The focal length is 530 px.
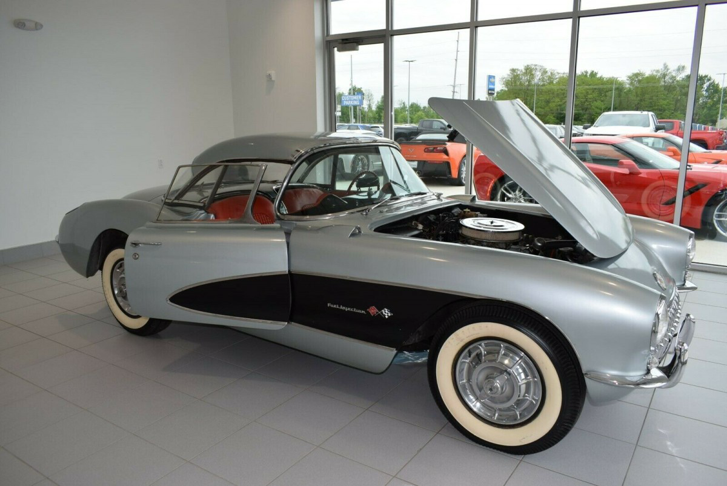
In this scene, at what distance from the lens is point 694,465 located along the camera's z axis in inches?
94.2

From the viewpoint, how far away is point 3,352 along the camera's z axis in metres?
3.70

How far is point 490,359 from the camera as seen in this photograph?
248 cm

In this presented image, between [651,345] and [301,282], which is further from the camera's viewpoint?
[301,282]

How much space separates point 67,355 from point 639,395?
367 cm

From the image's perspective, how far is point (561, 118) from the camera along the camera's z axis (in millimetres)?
6320

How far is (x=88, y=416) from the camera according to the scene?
9.39 ft

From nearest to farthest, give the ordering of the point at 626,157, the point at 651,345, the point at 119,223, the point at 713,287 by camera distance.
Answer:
the point at 651,345
the point at 119,223
the point at 713,287
the point at 626,157

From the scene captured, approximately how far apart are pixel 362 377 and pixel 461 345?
3.16 feet

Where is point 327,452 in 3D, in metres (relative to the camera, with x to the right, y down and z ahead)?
(-0.17, 1.00, 2.52)

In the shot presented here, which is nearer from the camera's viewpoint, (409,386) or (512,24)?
(409,386)

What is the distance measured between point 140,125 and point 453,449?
651 cm

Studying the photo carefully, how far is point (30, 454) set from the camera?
2.53m

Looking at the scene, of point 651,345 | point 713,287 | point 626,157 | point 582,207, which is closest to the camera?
point 651,345

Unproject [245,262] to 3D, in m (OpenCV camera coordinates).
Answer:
(-0.67, 0.11, 3.02)

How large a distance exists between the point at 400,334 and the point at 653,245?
1.82 m

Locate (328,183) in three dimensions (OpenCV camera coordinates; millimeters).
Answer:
(-232, -398, 3535)

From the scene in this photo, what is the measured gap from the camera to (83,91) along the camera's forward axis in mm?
6691

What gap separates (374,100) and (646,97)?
3.60 metres

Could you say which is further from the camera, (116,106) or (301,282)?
(116,106)

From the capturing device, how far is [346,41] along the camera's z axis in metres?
7.79

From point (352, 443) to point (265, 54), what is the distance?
6.94 metres

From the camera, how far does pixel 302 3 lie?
7.76m
